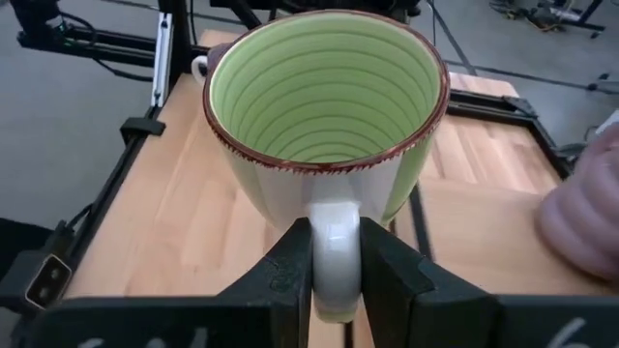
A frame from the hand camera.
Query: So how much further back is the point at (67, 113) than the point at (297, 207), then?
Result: 141 centimeters, approximately.
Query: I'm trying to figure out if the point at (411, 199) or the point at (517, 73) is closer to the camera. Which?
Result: The point at (411, 199) is the nearer one.
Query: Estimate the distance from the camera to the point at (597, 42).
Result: Its depth is about 352 centimeters.
